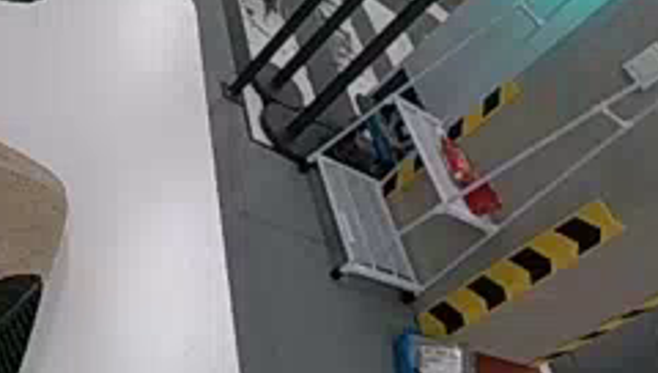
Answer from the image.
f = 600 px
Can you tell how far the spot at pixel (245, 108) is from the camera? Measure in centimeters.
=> The estimated depth of the spot at pixel (245, 108) from the camera is 249.3cm.
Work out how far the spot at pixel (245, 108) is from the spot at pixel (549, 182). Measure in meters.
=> A string stretched from the spot at pixel (245, 108) to the spot at pixel (549, 182) would measure 1.208m.
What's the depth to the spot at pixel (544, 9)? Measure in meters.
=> Measured from the camera, the spot at pixel (544, 9) is 2.385m away.
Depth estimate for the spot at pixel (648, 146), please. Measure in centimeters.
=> The spot at pixel (648, 146) has a depth from the camera of 195.9cm.
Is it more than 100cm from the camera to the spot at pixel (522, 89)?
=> yes
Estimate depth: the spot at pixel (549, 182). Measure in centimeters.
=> The z-distance from the camera to the spot at pixel (549, 182) is 214.7cm.
